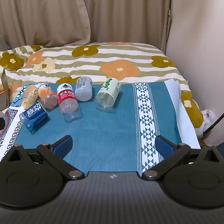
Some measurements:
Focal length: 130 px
Query: What's the distance to the blue tabletop near column 104, row 138 from the camera position (meters)? Use a full sentence.
Result: The picture puts the blue tabletop near column 104, row 138 at a depth of 0.355 m.
Query: What's the distance to the surface at column 109, row 115 from the camera position (meters)? Use a full sentence.
Result: The picture puts the surface at column 109, row 115 at a depth of 0.406 m.
Query: What's the distance to the surface at column 41, row 41 from the camera position (meters)? Use a full sentence.
Result: The picture puts the surface at column 41, row 41 at a depth of 1.304 m.
Query: What's the distance to the surface at column 87, row 14 from the camera position (meters)? Use a full sentence.
Result: The picture puts the surface at column 87, row 14 at a depth of 0.990 m.
Query: What's the distance to the surface at column 78, row 21 from the camera position (meters)? Use a full sentence.
Result: The picture puts the surface at column 78, row 21 at a depth of 1.087 m.
Query: What's the distance to the surface at column 178, row 52 from the camera position (meters)? Use a full sentence.
Result: The picture puts the surface at column 178, row 52 at a depth of 1.044 m.
Query: Hey, which is nearer the camera, the surface at column 131, row 162 or the surface at column 47, row 18? Use a full sentence.
Result: Comparing the surface at column 131, row 162 with the surface at column 47, row 18, the nearer to the camera is the surface at column 131, row 162.
